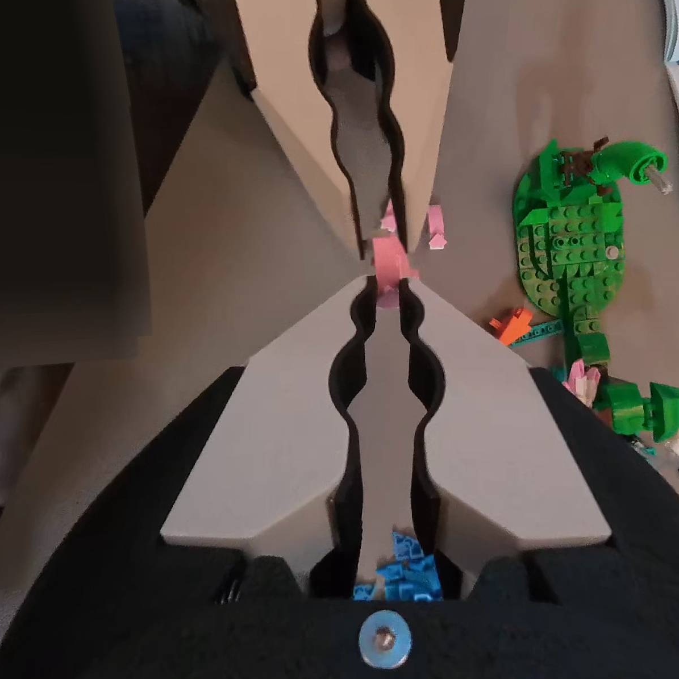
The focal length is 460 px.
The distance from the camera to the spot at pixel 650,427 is 214 millimeters.
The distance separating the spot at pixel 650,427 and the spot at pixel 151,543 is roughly 234 millimeters.
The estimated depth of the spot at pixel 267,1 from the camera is 141 millimeters.
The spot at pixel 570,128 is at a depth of 245 millimeters.
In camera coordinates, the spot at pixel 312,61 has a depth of 149 millimeters.
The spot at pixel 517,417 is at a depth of 81 millimeters.
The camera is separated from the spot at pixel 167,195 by 255 millimeters.
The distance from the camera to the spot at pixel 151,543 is 69 millimeters.
